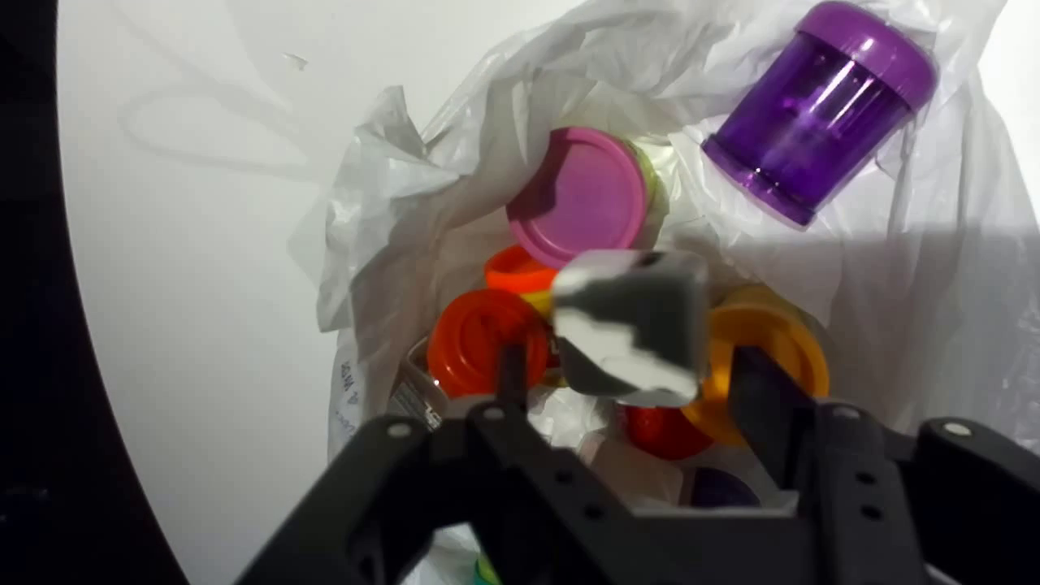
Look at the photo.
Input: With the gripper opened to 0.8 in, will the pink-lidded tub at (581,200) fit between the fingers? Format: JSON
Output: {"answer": false}
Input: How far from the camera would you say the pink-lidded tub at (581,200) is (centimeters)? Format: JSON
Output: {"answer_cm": 20.7}
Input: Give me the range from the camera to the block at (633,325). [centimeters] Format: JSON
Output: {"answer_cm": 16.6}
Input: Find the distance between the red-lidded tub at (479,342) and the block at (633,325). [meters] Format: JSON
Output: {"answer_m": 0.065}
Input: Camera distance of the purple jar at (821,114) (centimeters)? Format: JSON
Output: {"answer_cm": 18.3}
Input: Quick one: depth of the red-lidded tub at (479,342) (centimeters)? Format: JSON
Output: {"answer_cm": 21.0}
